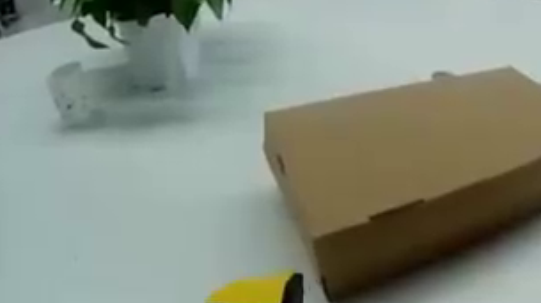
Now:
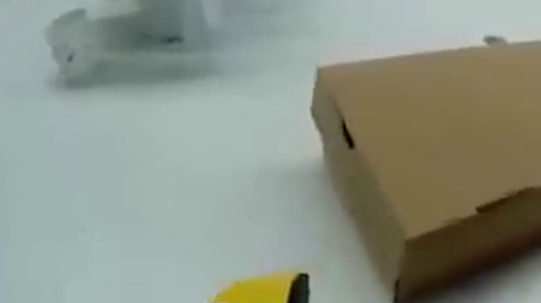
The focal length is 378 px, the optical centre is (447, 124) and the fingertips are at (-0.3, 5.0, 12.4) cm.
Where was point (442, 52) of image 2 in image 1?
[386, 89]
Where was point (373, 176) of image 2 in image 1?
[296, 196]
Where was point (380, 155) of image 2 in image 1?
[306, 179]
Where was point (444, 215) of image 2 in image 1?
[347, 222]
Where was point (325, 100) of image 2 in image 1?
[270, 138]
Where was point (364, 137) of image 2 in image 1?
[294, 165]
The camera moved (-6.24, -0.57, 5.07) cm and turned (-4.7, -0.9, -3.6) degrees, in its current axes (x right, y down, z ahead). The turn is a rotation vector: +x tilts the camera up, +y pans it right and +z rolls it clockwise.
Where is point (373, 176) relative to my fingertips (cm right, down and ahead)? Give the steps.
Same point in image 1: (296, 196)
Lens distortion: too large to triangulate
Depth by eye ≈ 19.6 cm
Right of the camera = (x - centre x) · depth / focal length = (373 - 447) · 19.6 / 378 = -3.8 cm
Down from the camera = (y - centre y) · depth / focal length = (176 - 124) · 19.6 / 378 = 2.7 cm
From the fingertips = (right, down, depth) - fingertips = (-3.8, 2.7, 19.6) - (-0.3, 5.0, 12.4) = (-3.5, -2.3, 7.2) cm
Between the fingers? no
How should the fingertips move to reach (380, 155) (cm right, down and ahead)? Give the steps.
Same point in image 1: (306, 179)
Lens distortion: too large to triangulate
Depth by eye ≈ 20.7 cm
Right of the camera = (x - centre x) · depth / focal length = (380 - 447) · 20.7 / 378 = -3.7 cm
Down from the camera = (y - centre y) · depth / focal length = (155 - 124) · 20.7 / 378 = 1.7 cm
From the fingertips = (right, down, depth) - fingertips = (-3.7, 1.7, 20.7) - (-0.3, 5.0, 12.4) = (-3.4, -3.3, 8.3) cm
Between the fingers? no
